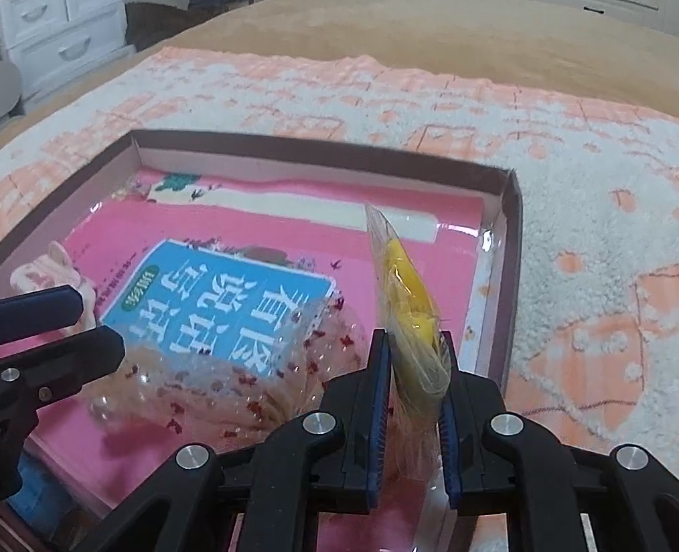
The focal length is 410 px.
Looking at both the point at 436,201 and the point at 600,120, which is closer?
the point at 436,201

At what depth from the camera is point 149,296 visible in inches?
8.35

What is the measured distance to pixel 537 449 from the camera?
0.219 feet

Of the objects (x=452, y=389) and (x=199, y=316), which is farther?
(x=199, y=316)

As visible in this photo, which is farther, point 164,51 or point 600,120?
point 164,51

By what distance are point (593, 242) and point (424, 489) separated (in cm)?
16.8

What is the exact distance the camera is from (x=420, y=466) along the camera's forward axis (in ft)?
0.415

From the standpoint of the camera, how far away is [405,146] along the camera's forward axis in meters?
0.295

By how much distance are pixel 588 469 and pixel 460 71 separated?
482 millimetres

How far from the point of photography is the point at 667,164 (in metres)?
0.263

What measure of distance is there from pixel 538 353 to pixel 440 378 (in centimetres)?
9.2

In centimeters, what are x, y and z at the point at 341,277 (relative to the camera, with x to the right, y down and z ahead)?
(0.1, 0.1, 21.2)

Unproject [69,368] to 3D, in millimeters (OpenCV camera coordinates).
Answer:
(-90, 31, 112)

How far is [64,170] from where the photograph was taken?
1.110ft

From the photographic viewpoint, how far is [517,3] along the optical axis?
1.006m

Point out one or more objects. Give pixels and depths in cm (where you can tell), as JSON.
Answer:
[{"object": "yellow hair tie", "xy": [411, 302]}, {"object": "box", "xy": [508, 265], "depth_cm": 16.6}]

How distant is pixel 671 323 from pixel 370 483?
0.182 m

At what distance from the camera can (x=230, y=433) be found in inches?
5.04
